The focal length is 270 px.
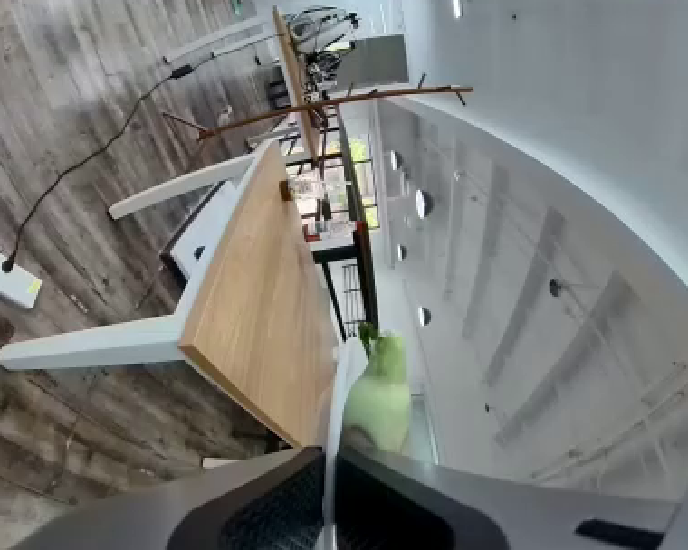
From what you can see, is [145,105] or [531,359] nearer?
[145,105]

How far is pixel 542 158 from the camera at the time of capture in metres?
1.45

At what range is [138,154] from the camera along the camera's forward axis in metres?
1.06

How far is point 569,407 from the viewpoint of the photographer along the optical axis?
2.78m

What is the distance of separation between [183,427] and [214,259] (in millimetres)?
1153

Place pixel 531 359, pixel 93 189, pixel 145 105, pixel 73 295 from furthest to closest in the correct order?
pixel 531 359 > pixel 145 105 > pixel 93 189 > pixel 73 295

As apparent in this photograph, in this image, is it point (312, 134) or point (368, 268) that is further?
point (312, 134)

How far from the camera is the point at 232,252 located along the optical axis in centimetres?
42.1

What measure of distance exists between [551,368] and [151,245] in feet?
14.04

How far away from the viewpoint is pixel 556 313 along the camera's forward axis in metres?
3.22

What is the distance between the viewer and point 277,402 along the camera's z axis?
49.8cm

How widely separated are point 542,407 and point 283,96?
5.98 meters

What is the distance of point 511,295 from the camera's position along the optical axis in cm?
437.6

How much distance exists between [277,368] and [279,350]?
1.75 inches

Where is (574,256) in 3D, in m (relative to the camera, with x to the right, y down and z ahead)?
(2.800, -0.325, 2.853)

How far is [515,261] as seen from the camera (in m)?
4.17

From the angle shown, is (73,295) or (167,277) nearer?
(73,295)

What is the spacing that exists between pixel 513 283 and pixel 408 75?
3.95m

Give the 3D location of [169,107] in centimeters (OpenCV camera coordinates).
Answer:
(-96.5, -99.5, 131.4)

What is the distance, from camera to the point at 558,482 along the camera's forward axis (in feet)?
8.69

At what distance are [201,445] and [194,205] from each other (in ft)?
4.44

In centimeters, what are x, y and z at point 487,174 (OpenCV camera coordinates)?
(242.5, -175.6, 438.5)

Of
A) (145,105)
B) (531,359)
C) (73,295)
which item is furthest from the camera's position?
(531,359)
